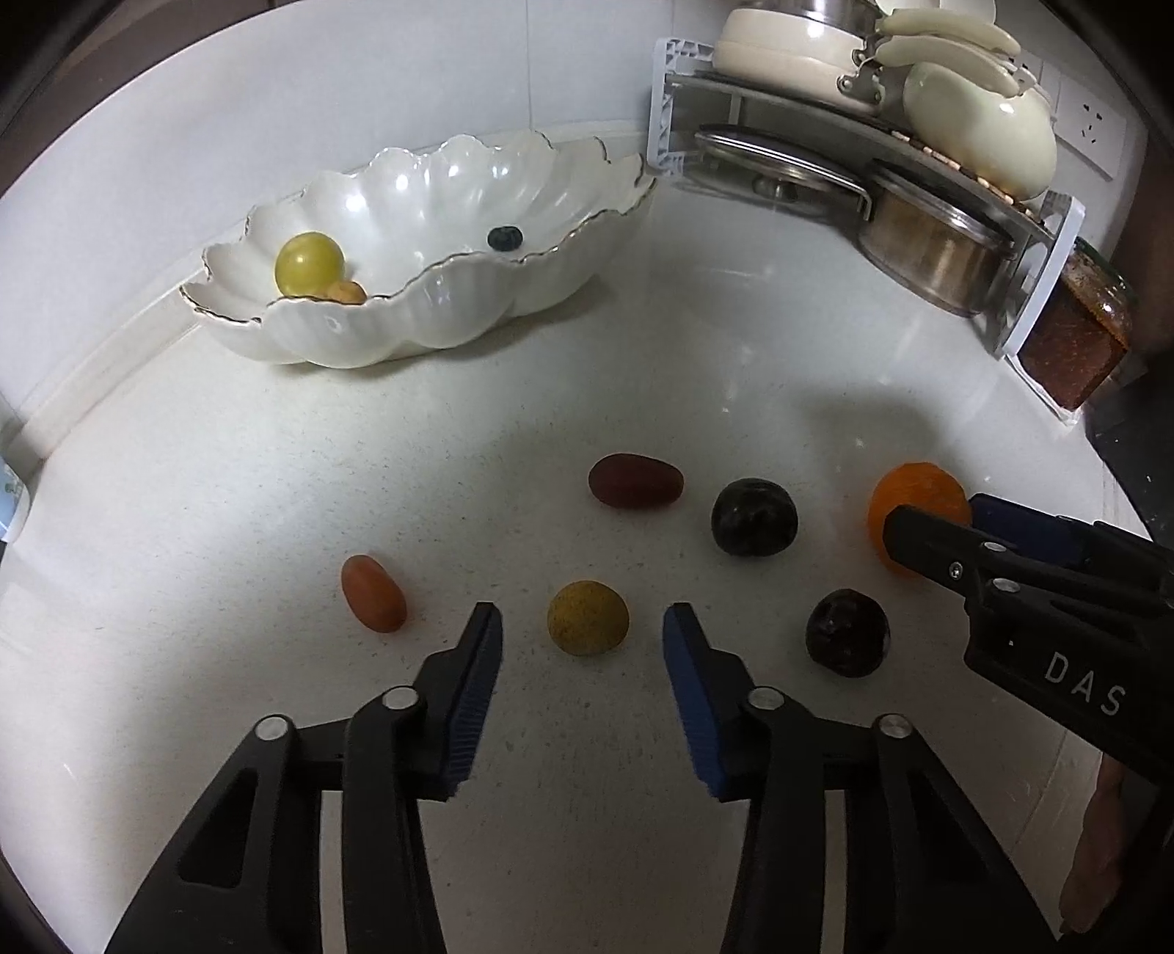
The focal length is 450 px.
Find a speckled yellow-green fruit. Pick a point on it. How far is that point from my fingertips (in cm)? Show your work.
Where the fingertips would meet: at (581, 615), depth ≈ 13.1 cm
Speckled yellow-green fruit: at (588, 614), depth ≈ 12.0 cm
Ahead = object depth - fingertip depth = 12.0 - 13.1 = -1.1 cm
Right of the fingertips ≈ 0.2 cm
Down from the fingertips ≈ -0.3 cm
Total distance = √(ahead² + right² + down²) = √((-1.1)² + 0.2² + (-0.3)²) = 1.2 cm
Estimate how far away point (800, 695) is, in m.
0.121
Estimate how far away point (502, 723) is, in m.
0.118
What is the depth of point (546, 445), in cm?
17.6
